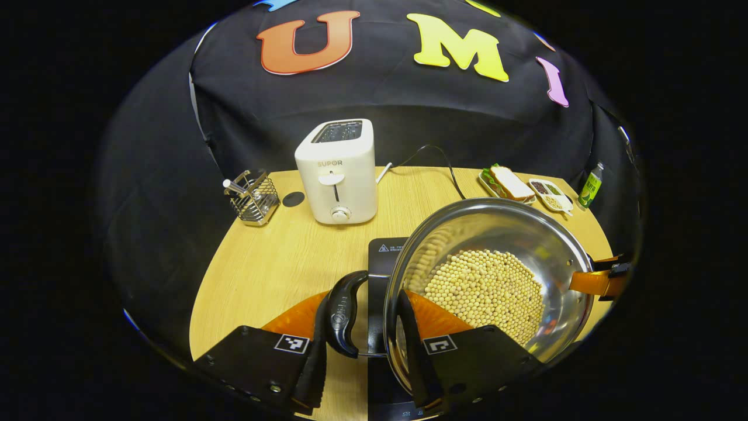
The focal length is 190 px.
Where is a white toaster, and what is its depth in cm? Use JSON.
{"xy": [333, 154], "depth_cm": 21.9}
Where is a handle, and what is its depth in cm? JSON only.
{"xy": [341, 307], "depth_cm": 10.8}
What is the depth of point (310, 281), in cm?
23.6
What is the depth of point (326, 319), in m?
0.098
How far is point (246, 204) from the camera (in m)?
0.281
